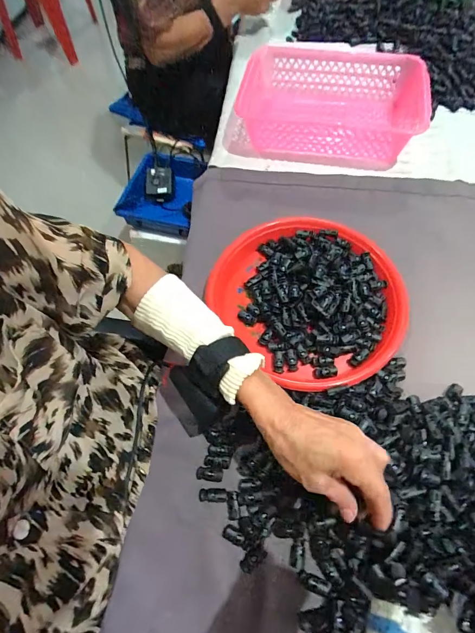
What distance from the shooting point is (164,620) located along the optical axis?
13.15 inches

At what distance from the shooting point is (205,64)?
0.81 m

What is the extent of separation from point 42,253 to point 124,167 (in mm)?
2073

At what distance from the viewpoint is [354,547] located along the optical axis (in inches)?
13.23

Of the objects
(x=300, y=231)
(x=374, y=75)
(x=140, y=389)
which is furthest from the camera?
(x=374, y=75)

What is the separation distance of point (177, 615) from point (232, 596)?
0.06 metres

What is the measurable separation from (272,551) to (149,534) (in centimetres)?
12.9

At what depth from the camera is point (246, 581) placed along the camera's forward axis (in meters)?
0.35

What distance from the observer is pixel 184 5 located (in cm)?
80.8

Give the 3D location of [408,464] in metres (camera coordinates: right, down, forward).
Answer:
(0.174, 0.151, 0.349)

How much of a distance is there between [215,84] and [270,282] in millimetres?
641

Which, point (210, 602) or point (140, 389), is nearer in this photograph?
point (210, 602)

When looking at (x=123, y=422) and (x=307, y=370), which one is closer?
(x=123, y=422)

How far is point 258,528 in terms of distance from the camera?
0.35 m

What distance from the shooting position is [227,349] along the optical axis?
0.32m

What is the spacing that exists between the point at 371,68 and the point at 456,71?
179mm

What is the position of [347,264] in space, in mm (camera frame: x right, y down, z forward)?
(154, -73, 481)

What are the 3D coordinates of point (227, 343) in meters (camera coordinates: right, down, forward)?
(-0.009, 0.025, 0.323)

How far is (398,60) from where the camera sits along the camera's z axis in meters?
0.61

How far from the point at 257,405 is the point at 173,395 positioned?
15.8 centimetres

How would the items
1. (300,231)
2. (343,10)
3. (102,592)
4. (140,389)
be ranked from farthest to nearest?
(343,10) → (300,231) → (140,389) → (102,592)

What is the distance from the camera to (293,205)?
22.84 inches

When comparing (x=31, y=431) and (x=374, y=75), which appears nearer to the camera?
(x=31, y=431)
